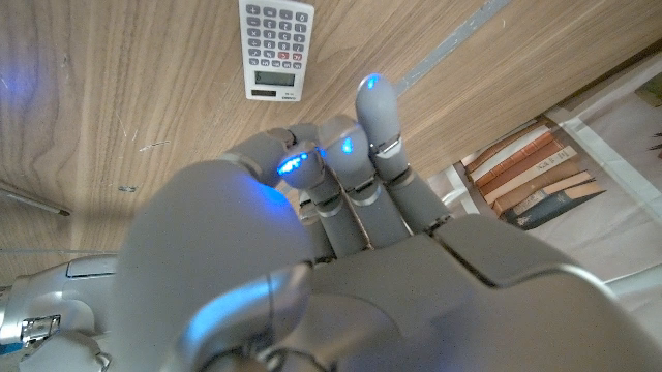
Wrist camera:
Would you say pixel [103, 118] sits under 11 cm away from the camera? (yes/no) No
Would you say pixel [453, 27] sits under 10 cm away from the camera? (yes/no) No
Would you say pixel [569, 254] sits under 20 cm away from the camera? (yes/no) No
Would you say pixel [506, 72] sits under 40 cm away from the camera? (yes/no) Yes
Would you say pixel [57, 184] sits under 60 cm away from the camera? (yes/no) Yes
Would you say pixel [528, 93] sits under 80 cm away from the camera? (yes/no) Yes
